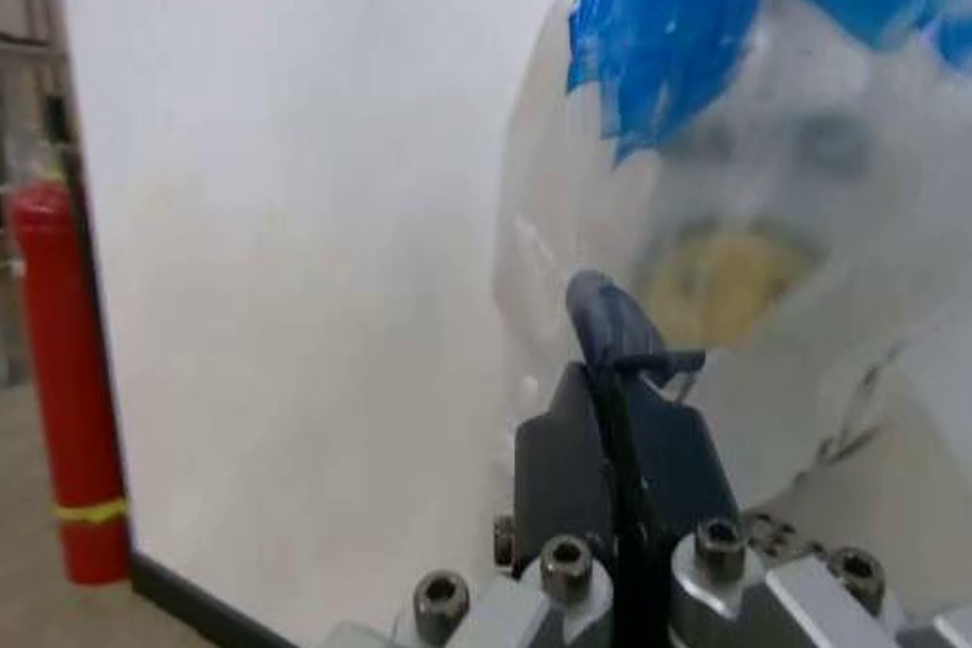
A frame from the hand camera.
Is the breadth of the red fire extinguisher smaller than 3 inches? No
